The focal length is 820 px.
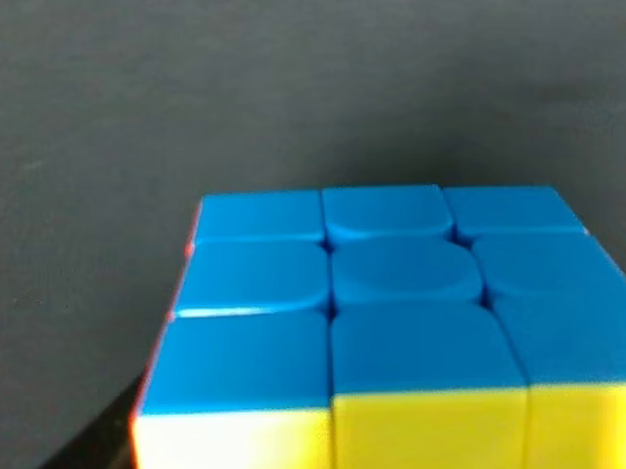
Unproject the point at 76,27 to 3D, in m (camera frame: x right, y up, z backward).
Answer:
(-0.066, 0.058, -0.232)

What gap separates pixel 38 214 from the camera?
24.3cm

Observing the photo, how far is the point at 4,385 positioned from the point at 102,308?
0.04 metres

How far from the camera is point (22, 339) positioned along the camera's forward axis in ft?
0.83

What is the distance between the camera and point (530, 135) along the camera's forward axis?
0.923 feet

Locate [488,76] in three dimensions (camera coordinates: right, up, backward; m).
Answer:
(0.059, 0.053, -0.271)

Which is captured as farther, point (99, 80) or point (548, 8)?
point (548, 8)

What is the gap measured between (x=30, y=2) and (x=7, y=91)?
0.03 meters

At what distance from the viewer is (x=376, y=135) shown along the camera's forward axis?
26.6 centimetres

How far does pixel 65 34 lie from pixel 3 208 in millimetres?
53

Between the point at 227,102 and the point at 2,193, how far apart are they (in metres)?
0.07

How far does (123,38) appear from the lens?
23.6cm

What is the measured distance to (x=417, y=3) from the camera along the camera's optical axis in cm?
25.7

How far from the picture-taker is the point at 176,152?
0.25 m

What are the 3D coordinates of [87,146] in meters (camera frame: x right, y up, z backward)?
(-0.065, 0.026, -0.242)

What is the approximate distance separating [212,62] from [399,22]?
6.0cm

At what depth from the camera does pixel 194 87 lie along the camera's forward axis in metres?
0.24

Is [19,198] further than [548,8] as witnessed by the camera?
No

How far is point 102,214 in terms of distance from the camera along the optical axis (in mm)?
248

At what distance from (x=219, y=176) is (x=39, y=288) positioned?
62 millimetres

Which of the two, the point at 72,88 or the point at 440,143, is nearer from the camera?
the point at 72,88
